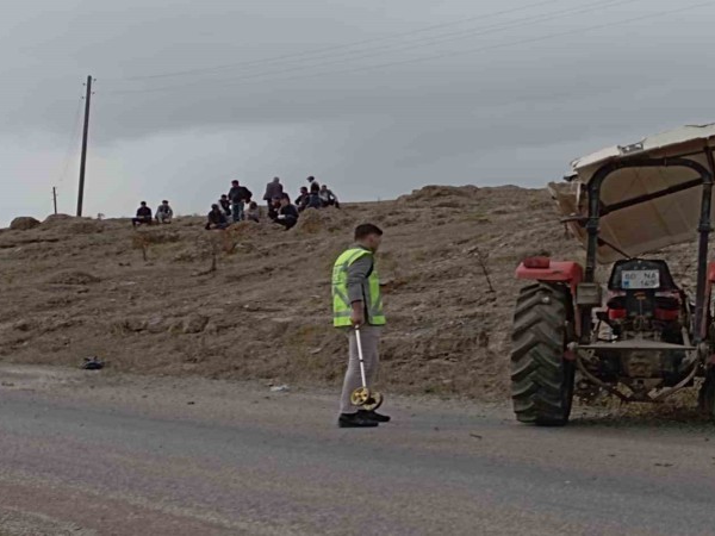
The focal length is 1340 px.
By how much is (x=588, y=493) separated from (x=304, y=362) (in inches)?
352

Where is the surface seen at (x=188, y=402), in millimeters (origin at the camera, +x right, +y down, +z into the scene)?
(-1800, 1431, 14270)

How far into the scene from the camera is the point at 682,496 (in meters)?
8.28

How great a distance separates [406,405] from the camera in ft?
45.5

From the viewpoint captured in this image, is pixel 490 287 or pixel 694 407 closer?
pixel 694 407

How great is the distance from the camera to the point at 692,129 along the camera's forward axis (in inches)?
436

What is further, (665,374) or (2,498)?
(665,374)

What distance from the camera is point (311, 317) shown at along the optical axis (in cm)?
1907

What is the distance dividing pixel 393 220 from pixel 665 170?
17097 millimetres

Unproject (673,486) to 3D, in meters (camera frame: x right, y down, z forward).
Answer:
(2.03, 1.40, 8.58)

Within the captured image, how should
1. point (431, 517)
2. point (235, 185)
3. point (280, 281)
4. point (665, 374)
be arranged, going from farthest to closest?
1. point (235, 185)
2. point (280, 281)
3. point (665, 374)
4. point (431, 517)

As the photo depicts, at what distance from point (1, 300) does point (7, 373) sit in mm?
7023

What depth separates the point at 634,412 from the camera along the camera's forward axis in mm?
12438

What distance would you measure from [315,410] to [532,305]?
281 centimetres

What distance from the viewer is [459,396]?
48.3 ft

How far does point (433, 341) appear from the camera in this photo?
1672cm

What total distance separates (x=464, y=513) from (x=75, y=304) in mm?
16250

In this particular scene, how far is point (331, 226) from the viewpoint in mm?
29622

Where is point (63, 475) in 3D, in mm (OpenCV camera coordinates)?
(-2110, 1494, 9596)

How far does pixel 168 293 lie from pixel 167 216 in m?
15.5

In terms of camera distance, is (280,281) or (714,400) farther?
(280,281)

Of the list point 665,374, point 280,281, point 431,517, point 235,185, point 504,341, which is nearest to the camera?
point 431,517

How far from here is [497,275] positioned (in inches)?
773
